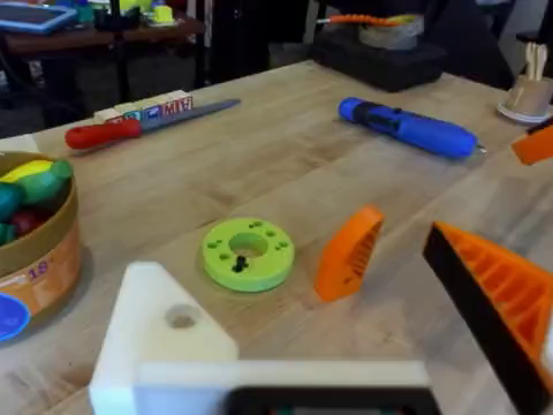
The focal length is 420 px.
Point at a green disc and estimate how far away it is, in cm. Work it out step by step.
Pixel: (245, 246)
Opposite edges: (202, 254), (294, 254)
Size in the image = 294 - 202 = 92 px
Physical size: about 8.6 cm
Distance = focal length * physical size / size in the image = 420 * 8.6 / 92 = 39.3 cm
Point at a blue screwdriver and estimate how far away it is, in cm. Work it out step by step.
Pixel: (438, 136)
Opposite edges: (339, 110), (482, 149)
Size in the image = sqrt((482 - 339)^2 + (149 - 110)^2) = 148 px
Physical size: about 22.1 cm
Distance = focal length * physical size / size in the image = 420 * 22.1 / 148 = 62.7 cm
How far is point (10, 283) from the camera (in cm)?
28.6
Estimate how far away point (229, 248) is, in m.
0.41
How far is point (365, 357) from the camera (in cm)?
33.0
